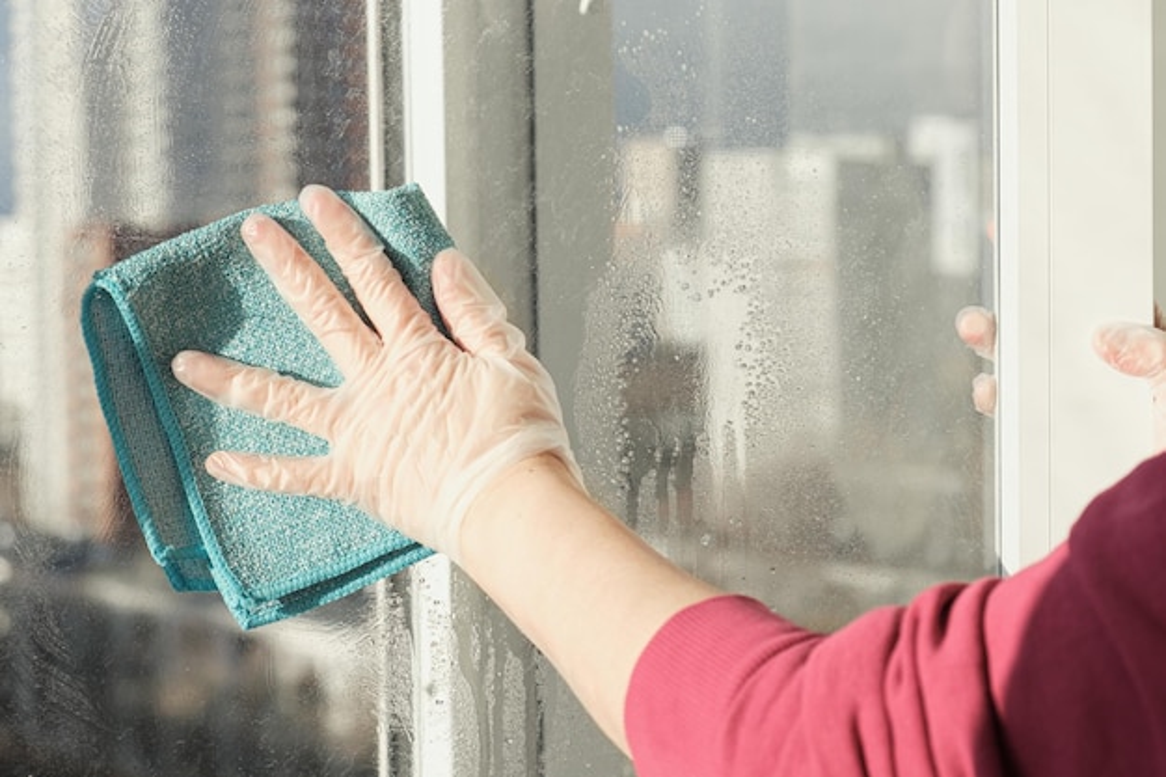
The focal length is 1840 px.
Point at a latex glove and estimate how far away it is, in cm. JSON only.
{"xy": [390, 384], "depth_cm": 78.5}
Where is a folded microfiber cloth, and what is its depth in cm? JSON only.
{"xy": [194, 427], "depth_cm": 80.6}
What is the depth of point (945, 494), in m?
0.958
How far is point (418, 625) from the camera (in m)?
0.944
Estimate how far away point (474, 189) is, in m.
0.934
